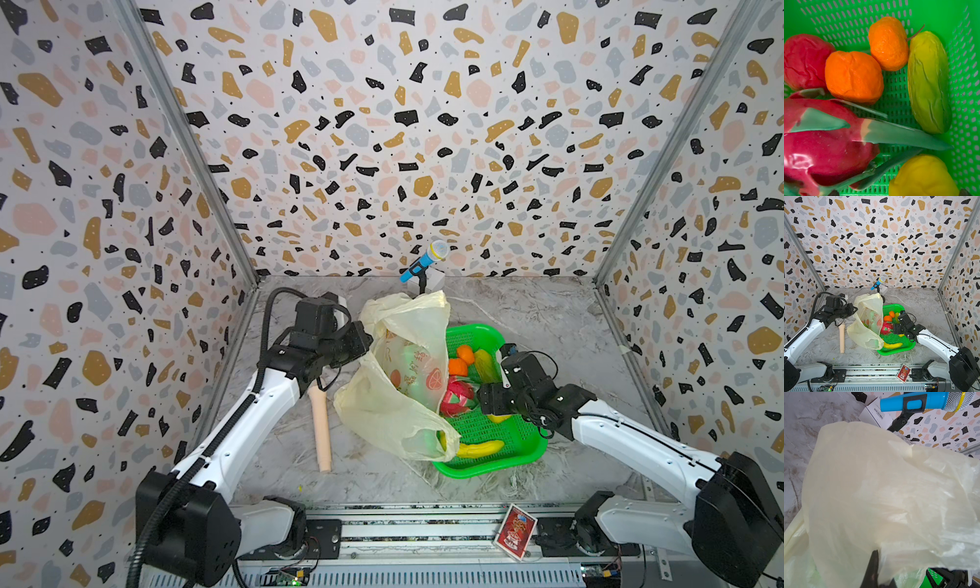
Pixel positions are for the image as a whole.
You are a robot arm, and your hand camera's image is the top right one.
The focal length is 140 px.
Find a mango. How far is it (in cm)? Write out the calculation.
Location: (929, 80)
Edges: (925, 31), (931, 133)
Apparent span = √((931 − 925)² + (133 − 31)²) = 102 px
True span ≈ 11.1 cm
Depth = focal length × true span ÷ apparent span = 140 × 11.1 ÷ 102 = 15.2 cm
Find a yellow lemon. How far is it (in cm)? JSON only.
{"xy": [924, 194], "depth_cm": 11.5}
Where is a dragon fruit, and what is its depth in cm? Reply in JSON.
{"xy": [806, 145], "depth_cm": 11.3}
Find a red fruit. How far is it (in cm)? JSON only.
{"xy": [801, 61], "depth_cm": 16.2}
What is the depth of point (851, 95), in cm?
14.8
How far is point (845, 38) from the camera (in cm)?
20.4
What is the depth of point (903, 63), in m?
0.17
